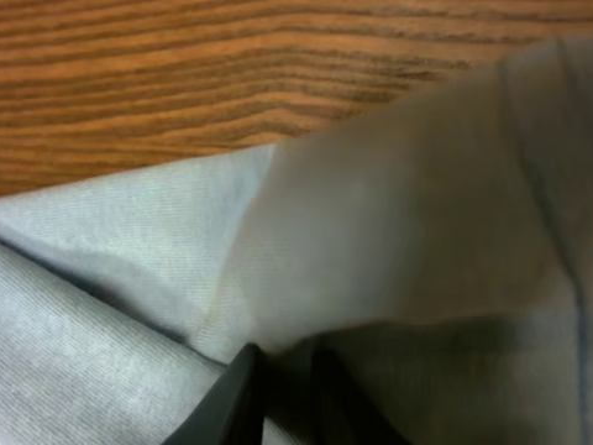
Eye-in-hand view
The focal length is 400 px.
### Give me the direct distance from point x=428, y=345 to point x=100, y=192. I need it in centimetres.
9.1 centimetres

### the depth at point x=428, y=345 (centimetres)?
8.9 centimetres

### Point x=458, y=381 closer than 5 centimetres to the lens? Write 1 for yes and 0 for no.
0

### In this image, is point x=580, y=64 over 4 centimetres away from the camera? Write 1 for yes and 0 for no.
1

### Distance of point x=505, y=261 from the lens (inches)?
3.3 inches

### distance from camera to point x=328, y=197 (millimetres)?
91 millimetres

